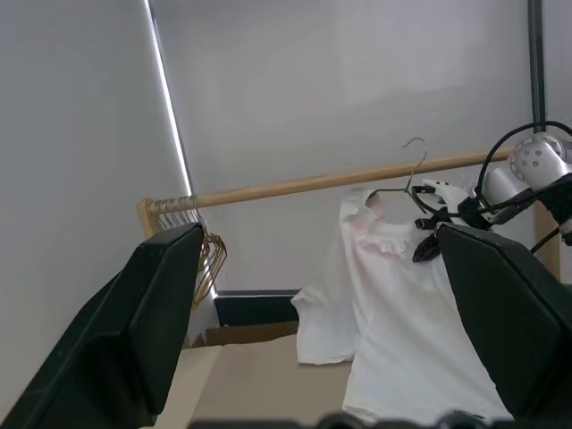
Q1. In the actual world, pixel column 480, row 52 is how far from pixel column 178, row 153, in m? No need to be exact.
A1. 1.17

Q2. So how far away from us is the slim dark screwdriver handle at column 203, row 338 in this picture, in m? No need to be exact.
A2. Not in view

Q3. Point to a wooden rod, then give the depth in m.
A3. column 313, row 186, 0.74 m

Q4. Pixel column 345, row 401 is how far from pixel column 373, row 373, in m? No need to be exact.
A4. 0.06

